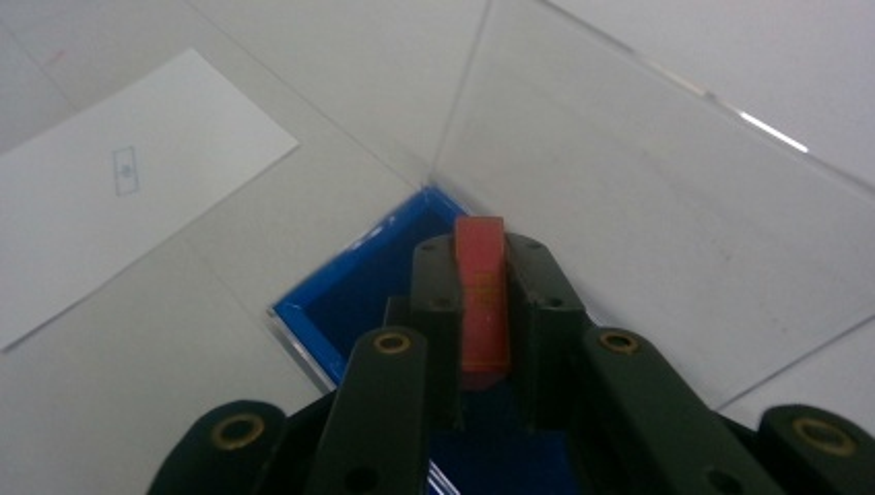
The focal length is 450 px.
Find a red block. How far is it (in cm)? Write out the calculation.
Pixel: (477, 232)
Edges: (478, 216), (485, 385)
Span in the image = √((485 - 478)² + (385 - 216)²) = 169 px
Physical span ≈ 4.0 cm
Distance = focal length × physical span / span in the image = 450 × 4.0 / 169 = 10.7 cm
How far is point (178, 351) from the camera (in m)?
0.18
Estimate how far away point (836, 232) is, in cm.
19.7
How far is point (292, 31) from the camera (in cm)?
26.8
